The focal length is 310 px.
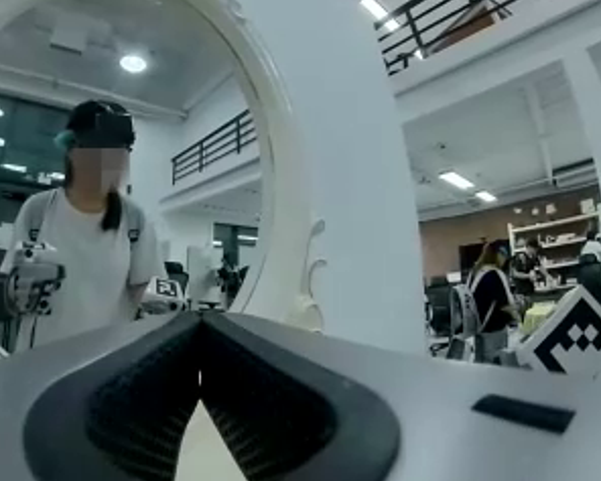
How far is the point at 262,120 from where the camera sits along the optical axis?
48.0cm

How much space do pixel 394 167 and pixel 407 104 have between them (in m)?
2.333

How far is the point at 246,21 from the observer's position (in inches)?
16.58

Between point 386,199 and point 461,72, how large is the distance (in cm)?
252.1

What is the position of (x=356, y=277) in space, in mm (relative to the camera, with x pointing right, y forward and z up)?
(108, 636, -71)

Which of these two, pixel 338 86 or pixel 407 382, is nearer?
pixel 407 382

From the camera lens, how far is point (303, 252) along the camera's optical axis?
0.473 m

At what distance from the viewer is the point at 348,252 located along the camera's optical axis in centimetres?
61.4

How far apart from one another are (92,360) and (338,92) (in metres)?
0.731

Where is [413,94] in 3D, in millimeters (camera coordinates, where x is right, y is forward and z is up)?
(1144, 2792, 1315)

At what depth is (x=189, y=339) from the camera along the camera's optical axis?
10.3cm

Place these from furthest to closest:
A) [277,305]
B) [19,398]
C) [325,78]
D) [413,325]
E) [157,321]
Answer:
[413,325], [325,78], [277,305], [157,321], [19,398]

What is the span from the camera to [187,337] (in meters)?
0.102

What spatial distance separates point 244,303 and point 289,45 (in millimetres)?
491

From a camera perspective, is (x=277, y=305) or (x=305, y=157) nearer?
(x=277, y=305)

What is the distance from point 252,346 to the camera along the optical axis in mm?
90

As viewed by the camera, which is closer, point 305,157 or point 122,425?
point 122,425

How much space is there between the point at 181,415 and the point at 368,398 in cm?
6.9

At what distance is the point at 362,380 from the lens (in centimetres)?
7.6

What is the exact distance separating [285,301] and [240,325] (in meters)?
0.334

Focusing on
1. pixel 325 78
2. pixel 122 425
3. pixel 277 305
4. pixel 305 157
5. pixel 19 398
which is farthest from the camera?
pixel 325 78

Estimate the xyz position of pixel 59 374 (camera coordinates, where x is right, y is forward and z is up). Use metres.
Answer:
(-0.053, 0.059, -0.036)

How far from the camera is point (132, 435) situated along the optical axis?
7.1 cm
